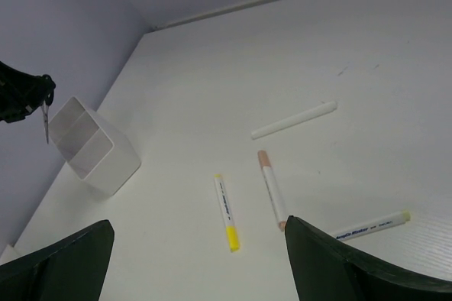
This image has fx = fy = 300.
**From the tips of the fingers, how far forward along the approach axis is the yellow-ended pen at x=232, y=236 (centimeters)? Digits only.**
11.7

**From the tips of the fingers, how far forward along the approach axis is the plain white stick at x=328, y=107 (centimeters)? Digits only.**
24.9

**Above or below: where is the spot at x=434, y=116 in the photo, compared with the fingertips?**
above

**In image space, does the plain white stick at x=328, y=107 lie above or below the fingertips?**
above

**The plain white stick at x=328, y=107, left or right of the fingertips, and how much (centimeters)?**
16.3 right

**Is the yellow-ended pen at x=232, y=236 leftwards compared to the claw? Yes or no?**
no

